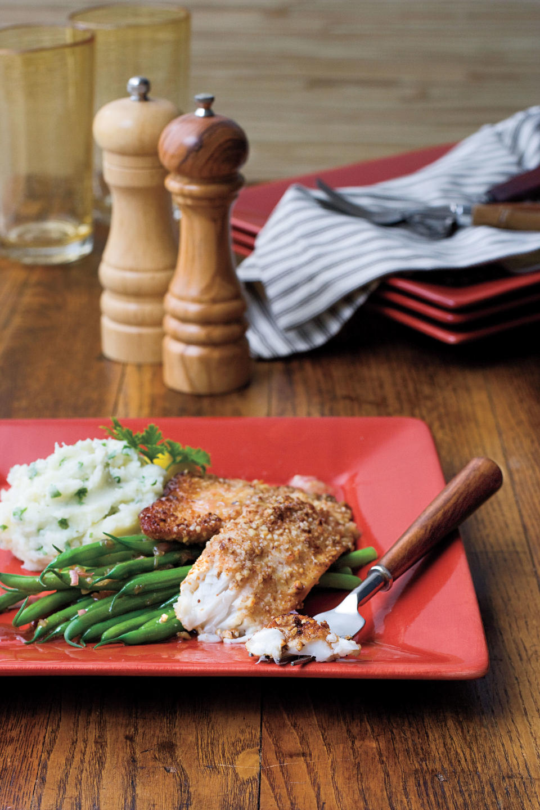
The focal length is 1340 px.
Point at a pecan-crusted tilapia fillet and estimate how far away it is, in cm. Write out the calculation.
Pixel: (264, 561)
Edges: (183, 624), (342, 503)
Size in pixels = √((342 − 183)² + (624 − 503)²) = 200 px
Actual size ≈ 9.8 cm
Distance from the camera = focal length × actual size ÷ size in pixels = 1340 × 9.8 ÷ 200 = 65.7 cm
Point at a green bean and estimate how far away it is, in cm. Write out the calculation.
Pixel: (112, 611)
Edges: (64, 631), (176, 588)
Size in pixels = √((176 − 64)² + (631 − 588)²) = 120 px
Actual size ≈ 5.9 cm
Distance from the camera = focal length × actual size ÷ size in pixels = 1340 × 5.9 ÷ 120 = 65.9 cm
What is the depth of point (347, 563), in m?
0.695
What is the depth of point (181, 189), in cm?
86.1
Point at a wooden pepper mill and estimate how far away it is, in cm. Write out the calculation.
Pixel: (205, 254)
Edges: (202, 94), (205, 393)
Size in pixels = √((205 − 202)² + (393 − 94)²) = 299 px
Actual size ≈ 20.0 cm
Distance from the camera = focal length × actual size ÷ size in pixels = 1340 × 20.0 ÷ 299 = 89.6 cm
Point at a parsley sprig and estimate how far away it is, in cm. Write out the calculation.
Pixel: (158, 446)
Edges: (101, 426), (209, 464)
Size in pixels = √((209 − 101)² + (464 − 426)²) = 114 px
Actual size ≈ 6.4 cm
Distance from the camera = focal length × actual size ÷ size in pixels = 1340 × 6.4 ÷ 114 = 75.2 cm
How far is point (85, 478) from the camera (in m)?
0.726
